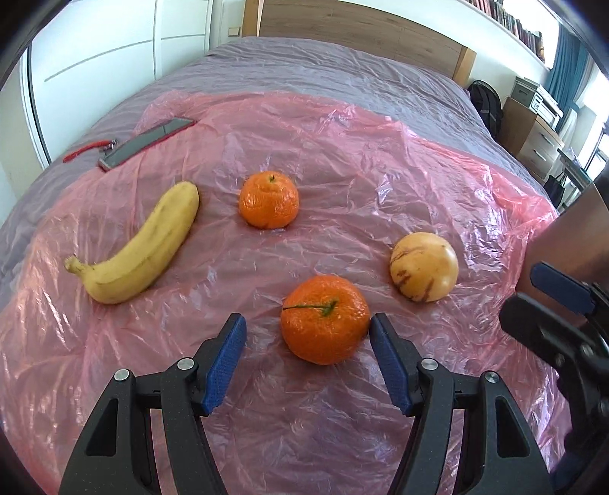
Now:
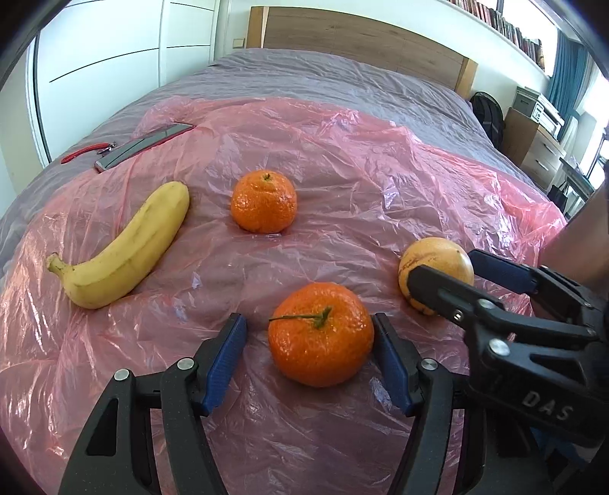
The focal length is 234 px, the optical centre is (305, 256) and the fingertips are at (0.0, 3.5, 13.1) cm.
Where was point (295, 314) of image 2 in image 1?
[306, 304]
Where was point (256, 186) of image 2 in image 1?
[263, 187]
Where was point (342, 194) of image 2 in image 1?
[340, 191]
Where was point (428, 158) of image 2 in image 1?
[422, 153]
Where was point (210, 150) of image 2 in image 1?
[215, 150]
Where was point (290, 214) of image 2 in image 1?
[293, 211]
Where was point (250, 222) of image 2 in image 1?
[257, 220]
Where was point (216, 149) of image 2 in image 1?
[221, 149]
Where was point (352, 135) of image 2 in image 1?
[349, 130]
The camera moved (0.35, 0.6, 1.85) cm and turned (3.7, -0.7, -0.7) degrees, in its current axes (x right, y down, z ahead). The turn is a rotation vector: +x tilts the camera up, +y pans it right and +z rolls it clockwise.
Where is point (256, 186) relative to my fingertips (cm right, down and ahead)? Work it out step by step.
Match in image 1: (263, 187)
Lens distortion: small
With the camera's turn undone = (263, 187) rotated by (-3.7, 0.7, 0.7) degrees = (267, 203)
Parallax in y = 203 - 186 = 17 px
Pixels from centre = 203 - 256 = -53 px
Depth = (focal length · move down - pixels from centre · move ahead) / parallax = (234 · 0.6 - (-53) · 1.85) / 17 = (140.4 - (-98.05)) / 17 = 238.45 / 17 = 14.0 cm
Right of the camera ≈ -3.1 cm
Down from the camera ≈ -4.4 cm
From the fingertips = (right, down, depth) - fingertips = (-3.1, -4.4, 14.0) - (0.0, 3.5, 13.1) = (-3.1, -7.9, 0.9) cm
If I closed now, would that point be between the fingertips? no
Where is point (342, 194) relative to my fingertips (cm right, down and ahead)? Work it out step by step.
Match in image 1: (340, 191)
Lens distortion: small
With the camera's turn undone = (340, 191) rotated by (-3.7, 0.7, 0.7) degrees = (343, 207)
Parallax in y = 207 - 194 = 13 px
Pixels from centre = 207 - 256 = -49 px
Depth = (focal length · move down - pixels from centre · move ahead) / parallax = (234 · 0.6 - (-49) · 1.85) / 13 = (140.4 - (-90.65)) / 13 = 231.05 / 13 = 17.8 cm
Right of the camera ≈ 2.9 cm
Down from the camera ≈ -5.0 cm
From the fingertips = (right, down, depth) - fingertips = (2.9, -5.0, 17.8) - (0.0, 3.5, 13.1) = (2.9, -8.5, 4.7) cm
If I closed now, would that point be between the fingertips? no
